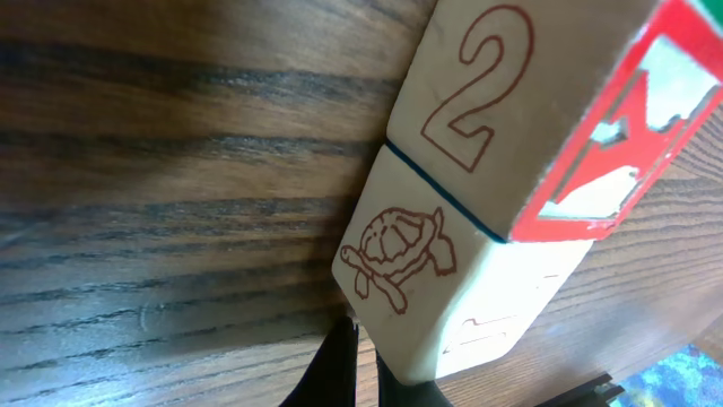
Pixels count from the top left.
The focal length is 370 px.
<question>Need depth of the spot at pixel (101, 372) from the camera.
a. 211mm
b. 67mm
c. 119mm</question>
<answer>b</answer>
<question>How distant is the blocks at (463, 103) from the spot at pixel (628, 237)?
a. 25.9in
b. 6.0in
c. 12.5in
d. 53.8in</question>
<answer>b</answer>
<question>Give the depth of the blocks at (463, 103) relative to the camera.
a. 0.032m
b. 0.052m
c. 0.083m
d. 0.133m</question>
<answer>b</answer>
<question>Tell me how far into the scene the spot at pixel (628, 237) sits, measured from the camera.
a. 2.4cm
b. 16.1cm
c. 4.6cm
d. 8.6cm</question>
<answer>b</answer>
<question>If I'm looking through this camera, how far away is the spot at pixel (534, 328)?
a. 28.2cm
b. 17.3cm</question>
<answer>b</answer>
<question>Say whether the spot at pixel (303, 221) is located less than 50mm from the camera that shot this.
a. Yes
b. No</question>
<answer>b</answer>
